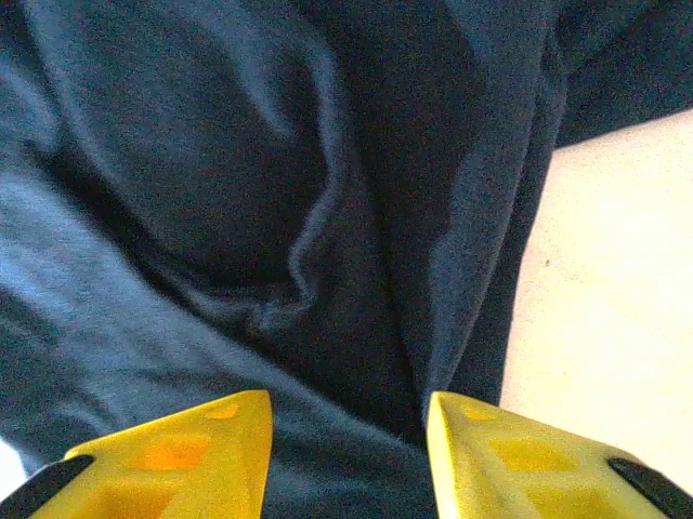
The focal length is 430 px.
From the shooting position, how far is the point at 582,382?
0.437ft

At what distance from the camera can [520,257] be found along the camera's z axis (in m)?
0.122

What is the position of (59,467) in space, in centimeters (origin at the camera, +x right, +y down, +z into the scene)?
(-4.2, 3.0, 6.1)

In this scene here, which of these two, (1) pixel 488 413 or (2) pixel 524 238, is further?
(2) pixel 524 238

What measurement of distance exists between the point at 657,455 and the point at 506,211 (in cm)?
10.0

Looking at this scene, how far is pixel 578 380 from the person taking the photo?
0.437ft

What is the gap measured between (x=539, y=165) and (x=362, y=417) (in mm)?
85

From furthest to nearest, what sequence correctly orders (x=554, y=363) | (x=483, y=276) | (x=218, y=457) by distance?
(x=554, y=363) > (x=483, y=276) > (x=218, y=457)

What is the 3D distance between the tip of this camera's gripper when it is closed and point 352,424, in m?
0.030

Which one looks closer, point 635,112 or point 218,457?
point 218,457

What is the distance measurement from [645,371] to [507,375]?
41 millimetres

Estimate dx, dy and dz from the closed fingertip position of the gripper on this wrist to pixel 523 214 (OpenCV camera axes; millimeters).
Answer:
(49, -46, 24)

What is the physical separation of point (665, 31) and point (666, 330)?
0.272 feet

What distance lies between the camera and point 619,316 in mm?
128

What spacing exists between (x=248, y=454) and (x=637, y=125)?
13.3cm

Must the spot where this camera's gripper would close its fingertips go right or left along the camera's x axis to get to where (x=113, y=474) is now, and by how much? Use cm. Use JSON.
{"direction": "left", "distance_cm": 3.4}

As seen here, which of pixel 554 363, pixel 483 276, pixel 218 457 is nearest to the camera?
pixel 218 457

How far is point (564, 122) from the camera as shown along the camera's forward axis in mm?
116

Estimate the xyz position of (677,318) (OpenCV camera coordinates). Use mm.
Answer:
(99, 18, 125)

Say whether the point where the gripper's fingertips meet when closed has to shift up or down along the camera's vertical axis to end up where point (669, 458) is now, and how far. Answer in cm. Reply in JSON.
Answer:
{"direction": "down", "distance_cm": 2.8}

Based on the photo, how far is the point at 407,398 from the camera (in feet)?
0.401

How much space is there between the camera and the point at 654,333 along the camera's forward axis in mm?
127

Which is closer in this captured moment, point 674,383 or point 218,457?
point 218,457

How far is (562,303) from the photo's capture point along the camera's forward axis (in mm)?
131

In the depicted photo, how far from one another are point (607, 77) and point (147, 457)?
0.138 metres

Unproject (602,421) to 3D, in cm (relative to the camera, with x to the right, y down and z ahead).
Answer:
(8.2, 5.1, 13.4)

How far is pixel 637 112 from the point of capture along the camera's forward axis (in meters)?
0.116
